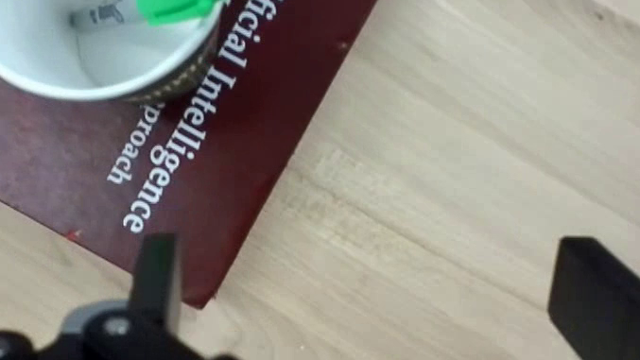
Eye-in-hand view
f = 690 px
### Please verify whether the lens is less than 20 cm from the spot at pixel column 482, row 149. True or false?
false

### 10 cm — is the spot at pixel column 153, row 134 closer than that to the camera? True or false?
false

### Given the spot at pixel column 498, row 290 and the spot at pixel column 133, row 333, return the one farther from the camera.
the spot at pixel column 498, row 290

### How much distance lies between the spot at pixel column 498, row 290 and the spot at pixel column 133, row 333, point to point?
26.7 cm

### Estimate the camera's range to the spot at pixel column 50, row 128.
30.1 cm

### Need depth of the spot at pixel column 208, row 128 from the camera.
30.7 cm

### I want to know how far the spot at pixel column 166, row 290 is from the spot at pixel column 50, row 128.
20.2 cm

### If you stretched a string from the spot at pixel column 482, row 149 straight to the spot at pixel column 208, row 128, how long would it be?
13.6 cm

